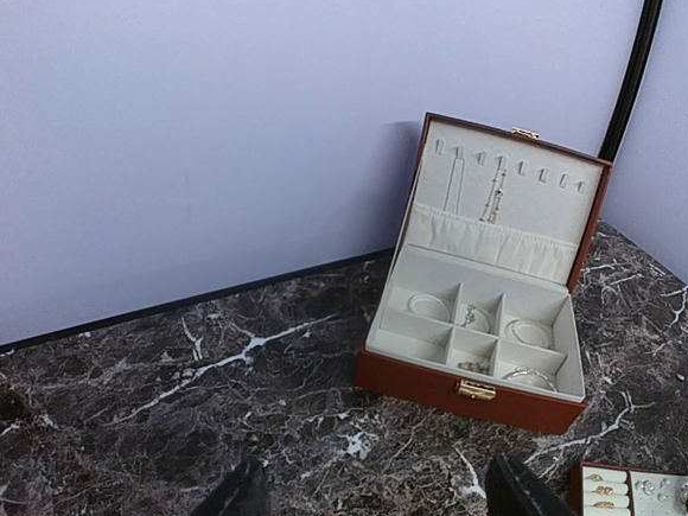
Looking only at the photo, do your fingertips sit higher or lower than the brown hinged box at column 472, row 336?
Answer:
Lower
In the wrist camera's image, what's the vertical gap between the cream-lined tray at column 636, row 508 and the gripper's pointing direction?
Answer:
Down: 0.239 meters
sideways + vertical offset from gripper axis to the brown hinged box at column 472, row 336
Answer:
Right: 0.109 meters; down: 0.162 meters
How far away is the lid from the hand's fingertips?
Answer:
~0.431 meters
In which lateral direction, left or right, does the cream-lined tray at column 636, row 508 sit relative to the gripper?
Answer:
Right
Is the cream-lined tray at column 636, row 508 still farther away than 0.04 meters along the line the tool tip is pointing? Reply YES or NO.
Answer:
YES
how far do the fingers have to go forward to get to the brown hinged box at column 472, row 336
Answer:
~0.304 meters
